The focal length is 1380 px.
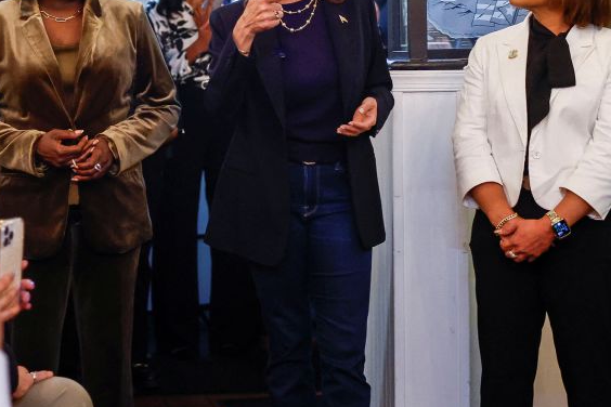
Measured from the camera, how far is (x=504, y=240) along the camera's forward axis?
3.42 m

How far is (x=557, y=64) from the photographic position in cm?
346

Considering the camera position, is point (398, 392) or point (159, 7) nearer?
point (398, 392)

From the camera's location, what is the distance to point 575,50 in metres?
3.49

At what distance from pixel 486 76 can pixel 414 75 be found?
359 mm

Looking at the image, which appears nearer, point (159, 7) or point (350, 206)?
point (350, 206)

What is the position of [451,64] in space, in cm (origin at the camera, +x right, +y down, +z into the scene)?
(41, -39, 390)

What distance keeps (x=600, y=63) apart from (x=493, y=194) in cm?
42

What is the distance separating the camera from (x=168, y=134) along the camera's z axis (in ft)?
11.7

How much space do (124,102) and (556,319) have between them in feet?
4.03

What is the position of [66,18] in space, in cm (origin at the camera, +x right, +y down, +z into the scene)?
(-62, -48, 351)

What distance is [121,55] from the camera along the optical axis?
3.54m

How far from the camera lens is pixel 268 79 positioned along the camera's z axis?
11.1 ft

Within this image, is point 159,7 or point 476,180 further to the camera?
point 159,7

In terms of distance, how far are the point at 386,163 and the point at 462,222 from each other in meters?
0.27

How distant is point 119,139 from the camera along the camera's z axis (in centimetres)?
345

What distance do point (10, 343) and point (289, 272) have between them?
2.32 ft

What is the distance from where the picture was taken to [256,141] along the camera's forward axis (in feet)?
11.2

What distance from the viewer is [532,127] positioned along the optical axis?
3.47m

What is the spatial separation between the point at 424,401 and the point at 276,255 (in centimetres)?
79

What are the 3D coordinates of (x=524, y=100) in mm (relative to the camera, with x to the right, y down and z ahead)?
(548, -260, 3479)
